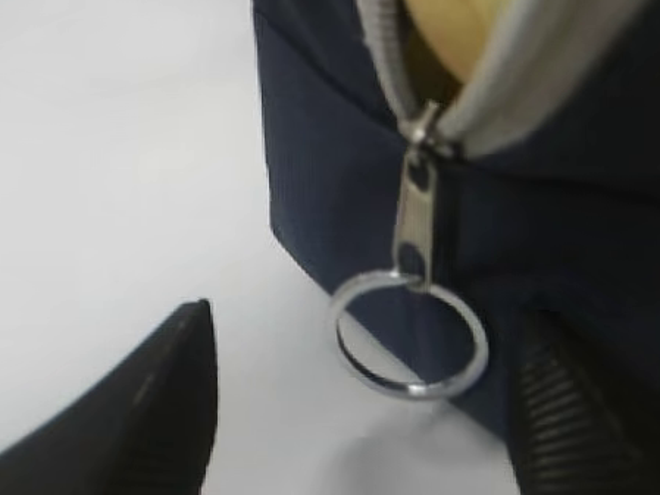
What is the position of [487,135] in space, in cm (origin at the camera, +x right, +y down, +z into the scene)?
(2.1, -1.5, 9.6)

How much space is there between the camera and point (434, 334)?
150 millimetres

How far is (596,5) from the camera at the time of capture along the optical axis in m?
0.07

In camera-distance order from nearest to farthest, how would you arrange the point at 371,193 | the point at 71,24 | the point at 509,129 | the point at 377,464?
the point at 509,129, the point at 371,193, the point at 377,464, the point at 71,24

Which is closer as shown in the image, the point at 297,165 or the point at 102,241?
the point at 297,165

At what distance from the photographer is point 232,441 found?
0.624 feet

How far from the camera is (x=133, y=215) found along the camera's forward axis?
10.04 inches

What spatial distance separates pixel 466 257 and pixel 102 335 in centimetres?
13.6

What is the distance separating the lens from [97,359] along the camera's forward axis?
0.707 feet

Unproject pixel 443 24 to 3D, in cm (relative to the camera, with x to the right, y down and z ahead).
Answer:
(1.4, -2.7, 8.6)

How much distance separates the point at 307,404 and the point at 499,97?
0.13 metres

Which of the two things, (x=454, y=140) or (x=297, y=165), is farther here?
(x=297, y=165)

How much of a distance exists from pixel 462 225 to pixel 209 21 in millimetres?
259

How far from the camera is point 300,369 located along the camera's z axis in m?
0.20

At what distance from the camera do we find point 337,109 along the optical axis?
0.13 m

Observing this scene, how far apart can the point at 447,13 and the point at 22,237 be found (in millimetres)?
211

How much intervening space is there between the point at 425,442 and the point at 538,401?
0.08m

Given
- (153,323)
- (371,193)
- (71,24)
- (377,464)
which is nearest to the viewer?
(371,193)

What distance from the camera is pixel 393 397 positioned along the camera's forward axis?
19.0 centimetres

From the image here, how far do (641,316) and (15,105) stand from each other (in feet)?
0.92

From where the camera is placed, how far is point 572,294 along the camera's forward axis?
4.61 inches

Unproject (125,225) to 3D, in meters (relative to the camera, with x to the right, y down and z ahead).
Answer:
(-0.070, -0.008, 0.252)

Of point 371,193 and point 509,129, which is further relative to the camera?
point 371,193
